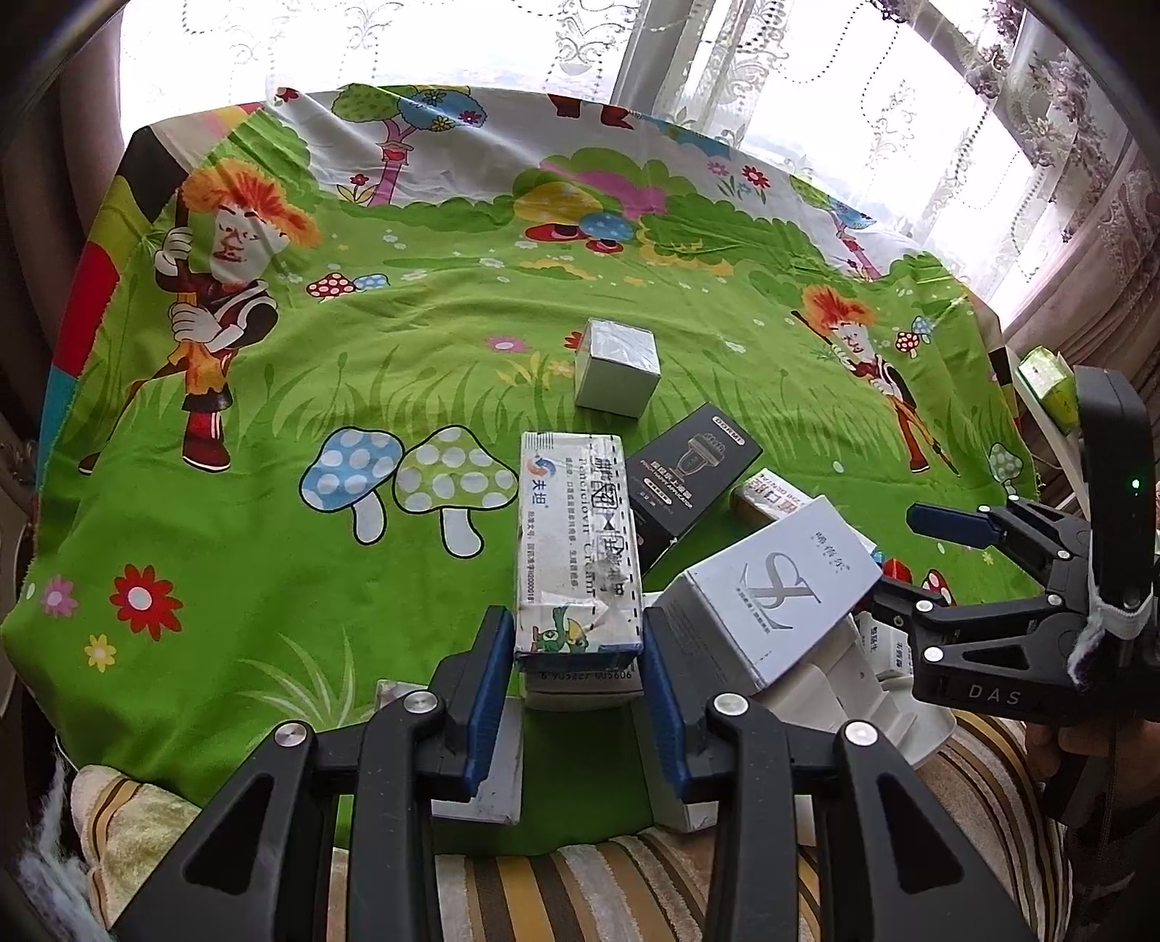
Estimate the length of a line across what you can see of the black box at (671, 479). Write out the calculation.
Actual size ≈ 3.8 cm
Edges: (640, 449), (703, 511)
Size in pixels = √((703 - 640)² + (511 - 449)²) = 88 px
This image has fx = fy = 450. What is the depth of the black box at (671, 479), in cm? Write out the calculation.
Distance = focal length · actual size / size in pixels = 450 · 3.8 / 88 = 19.4 cm
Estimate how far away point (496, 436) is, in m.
0.222
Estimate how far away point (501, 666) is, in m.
0.099
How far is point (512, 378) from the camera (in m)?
0.250
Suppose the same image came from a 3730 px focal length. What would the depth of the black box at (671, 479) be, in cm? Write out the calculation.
Distance = focal length · actual size / size in pixels = 3730 · 3.8 / 88 = 161.1 cm
